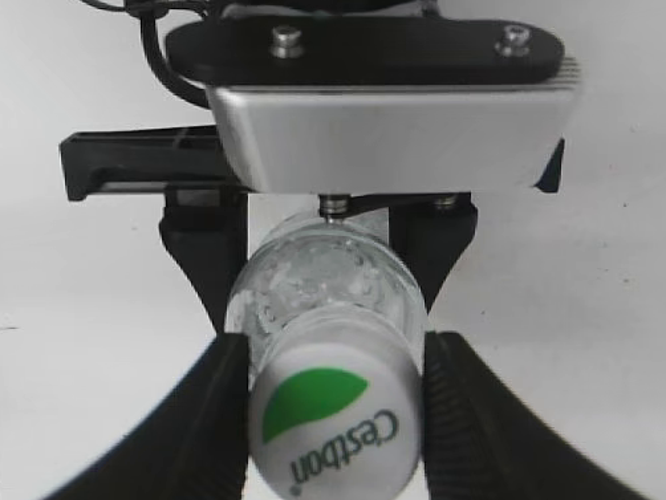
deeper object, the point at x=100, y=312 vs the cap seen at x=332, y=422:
the point at x=100, y=312
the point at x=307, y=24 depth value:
5.9 inches
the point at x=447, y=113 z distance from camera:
5.4 inches
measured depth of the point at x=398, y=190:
5.9 inches
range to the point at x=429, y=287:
8.9 inches
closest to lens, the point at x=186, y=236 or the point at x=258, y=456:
the point at x=258, y=456
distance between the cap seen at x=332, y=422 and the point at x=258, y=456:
0.6 inches
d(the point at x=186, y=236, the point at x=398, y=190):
3.4 inches
